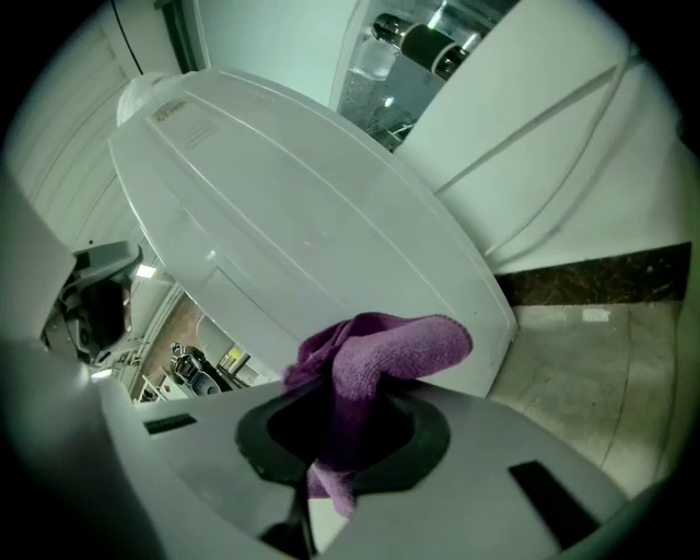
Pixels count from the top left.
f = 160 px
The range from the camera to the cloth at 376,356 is 79 mm.
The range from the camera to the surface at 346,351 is 90 mm.
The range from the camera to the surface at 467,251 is 209 mm.
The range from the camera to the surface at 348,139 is 167 mm.
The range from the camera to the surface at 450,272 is 211 mm.
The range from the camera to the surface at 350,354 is 87 mm.
